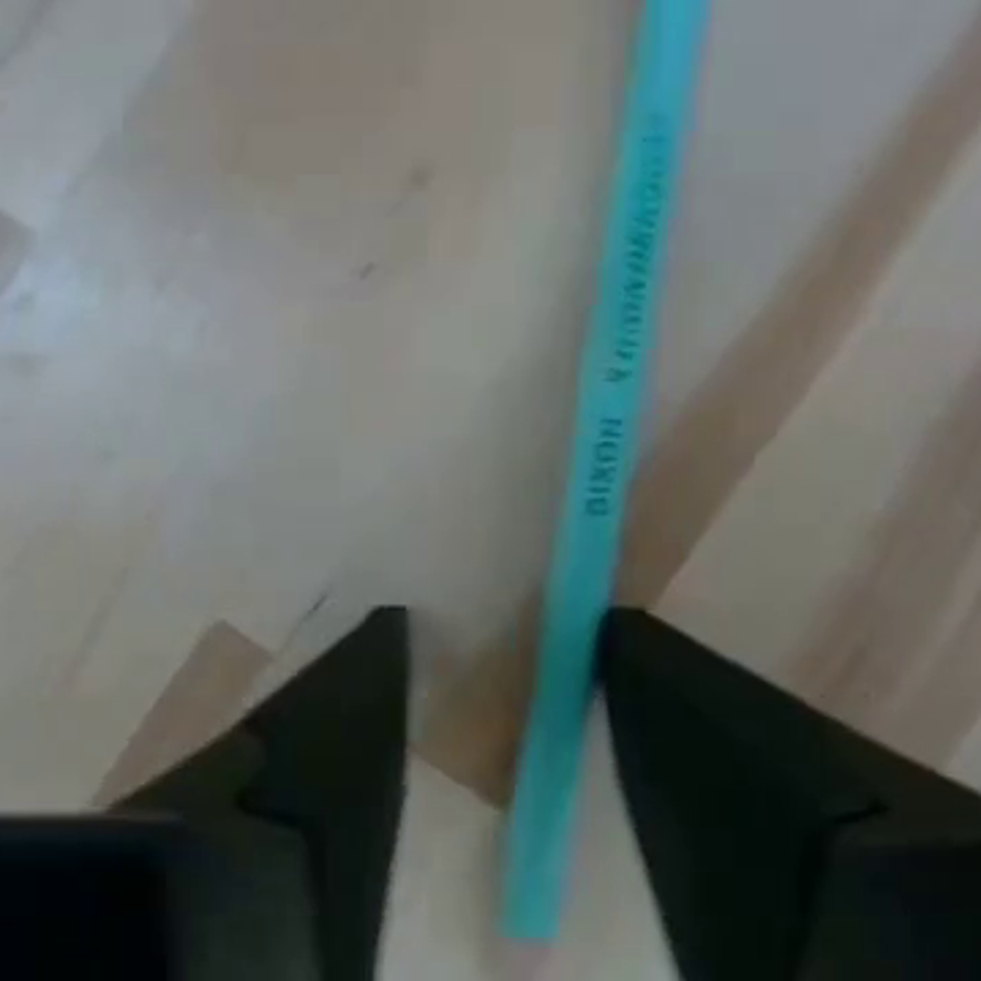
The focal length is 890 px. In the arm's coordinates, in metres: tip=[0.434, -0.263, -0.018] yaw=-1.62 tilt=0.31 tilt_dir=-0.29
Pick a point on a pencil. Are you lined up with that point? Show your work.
Pencil: pixel (606, 467)
Going straight down, the gripper lands at: (515, 653)
Error right in the image ≈ 0.007 m
Error up in the image ≈ 0.023 m
Image right, in the arm's axes = (cos(yaw), sin(yaw)) = (cos(-1.62), sin(-1.62)) = (-0.049, -0.999)
Image up, in the arm's axes = (-sin(yaw), cos(yaw)) = (0.999, -0.049)
Move = error right × image right + error up × image up = 0.007 × (-0.049, -0.999) + 0.023 × (0.999, -0.049) = (0.023, -0.008) m
Target = tip + move = (0.434, -0.263) + (0.023, -0.008) = (0.457, -0.271) m
Distance to move = √(0.023² + (-0.008)²) = 0.024 m
Lined up (within 0.02 m)? 0.024 ≥ 0.02, so no
